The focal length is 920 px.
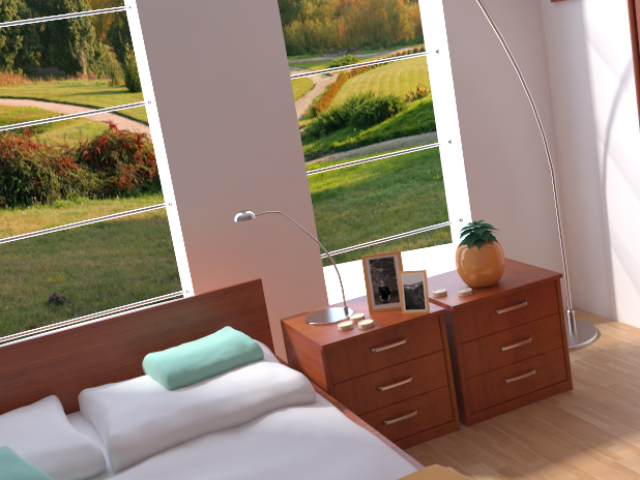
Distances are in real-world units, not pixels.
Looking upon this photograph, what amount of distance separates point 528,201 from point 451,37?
0.78 metres

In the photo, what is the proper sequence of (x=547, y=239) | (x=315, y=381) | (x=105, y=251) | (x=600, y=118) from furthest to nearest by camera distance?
(x=105, y=251) > (x=547, y=239) > (x=600, y=118) > (x=315, y=381)

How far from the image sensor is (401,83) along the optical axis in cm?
548

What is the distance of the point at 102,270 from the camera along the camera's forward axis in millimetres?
5329

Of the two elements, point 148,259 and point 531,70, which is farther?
point 148,259

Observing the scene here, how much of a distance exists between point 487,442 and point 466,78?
59.1 inches

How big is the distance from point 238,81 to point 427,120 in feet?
7.90

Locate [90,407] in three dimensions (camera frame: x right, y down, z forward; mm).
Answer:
(-693, 506, 2819)

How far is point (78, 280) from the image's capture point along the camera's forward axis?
529 cm

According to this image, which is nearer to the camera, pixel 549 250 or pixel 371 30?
pixel 549 250

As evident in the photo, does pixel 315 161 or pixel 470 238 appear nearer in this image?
pixel 470 238

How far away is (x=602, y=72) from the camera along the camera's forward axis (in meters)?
3.51

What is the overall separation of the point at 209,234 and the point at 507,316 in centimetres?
111

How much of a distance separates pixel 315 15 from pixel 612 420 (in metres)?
3.23

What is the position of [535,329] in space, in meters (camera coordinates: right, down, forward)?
(0.74, 0.31, 3.13)

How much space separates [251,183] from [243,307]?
490 millimetres

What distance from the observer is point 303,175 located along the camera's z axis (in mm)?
3475

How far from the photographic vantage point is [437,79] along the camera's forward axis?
12.4 feet

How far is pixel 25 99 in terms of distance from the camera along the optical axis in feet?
16.6

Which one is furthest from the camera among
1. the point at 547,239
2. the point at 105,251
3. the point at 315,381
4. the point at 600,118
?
the point at 105,251

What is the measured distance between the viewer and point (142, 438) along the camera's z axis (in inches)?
98.9

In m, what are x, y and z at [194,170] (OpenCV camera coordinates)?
(-0.45, -0.25, 3.31)

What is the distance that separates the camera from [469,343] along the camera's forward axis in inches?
119
